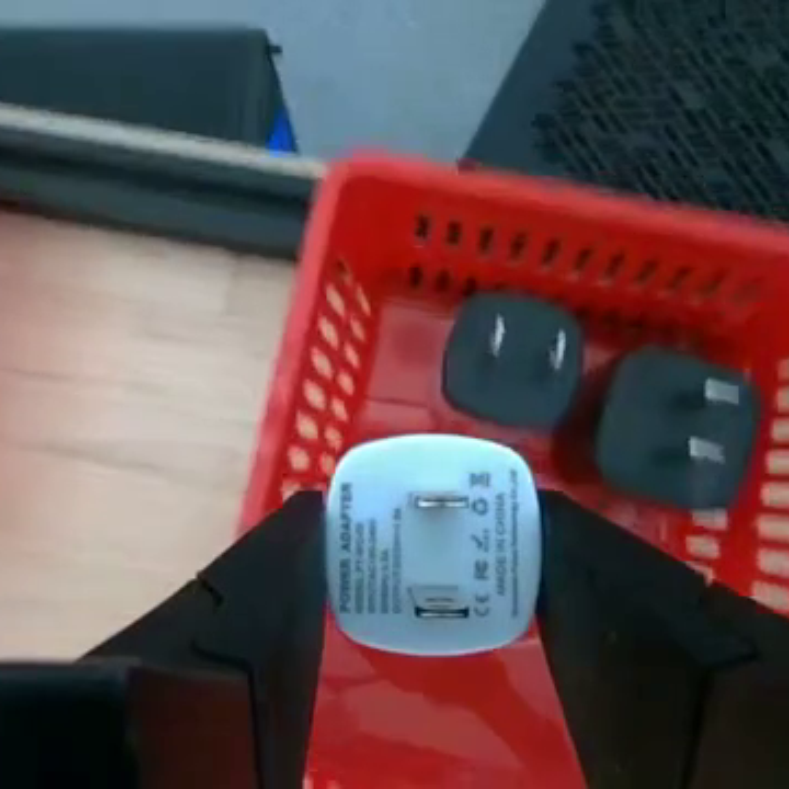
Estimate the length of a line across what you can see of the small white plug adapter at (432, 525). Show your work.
Physical size ~ 2.9 cm
Edges: (432, 435), (432, 656)
Apparent size = 656 - 435 = 221 px
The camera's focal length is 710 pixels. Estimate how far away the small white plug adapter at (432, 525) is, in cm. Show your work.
Distance from the camera = focal length * physical size / apparent size = 710 * 2.9 / 221 = 9.3 cm
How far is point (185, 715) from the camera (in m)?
0.045
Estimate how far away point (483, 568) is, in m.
0.094
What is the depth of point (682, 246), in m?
0.134
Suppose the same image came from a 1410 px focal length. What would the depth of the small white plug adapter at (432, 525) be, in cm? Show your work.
Distance from the camera = focal length * physical size / apparent size = 1410 * 2.9 / 221 = 18.5 cm
